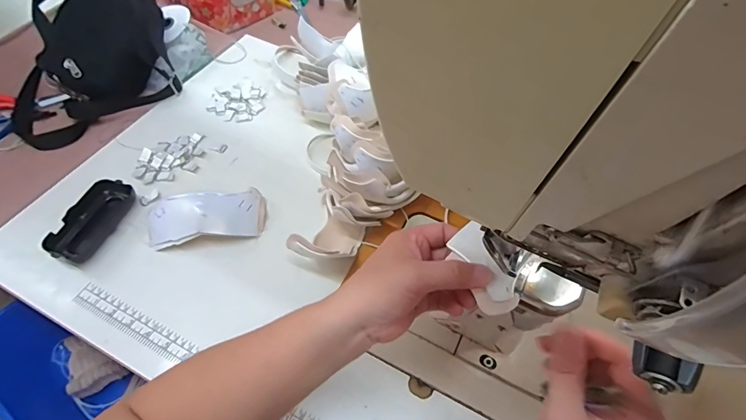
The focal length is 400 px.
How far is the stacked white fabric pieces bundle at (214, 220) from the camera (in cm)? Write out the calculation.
Edge pixels: (148, 224), (266, 209)
Actual size ≈ 14.7 cm
Size in pixels = √((266 - 148)² + (224 - 209)²) = 119 px
Depth = focal length · actual size / size in pixels = 400 · 14.7 / 119 = 49.4 cm
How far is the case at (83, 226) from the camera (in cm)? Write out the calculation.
Edge pixels: (121, 181), (54, 257)
Actual size ≈ 12.5 cm
Size in pixels = √((121 - 54)² + (257 - 181)²) = 101 px
Depth = focal length · actual size / size in pixels = 400 · 12.5 / 101 = 49.5 cm
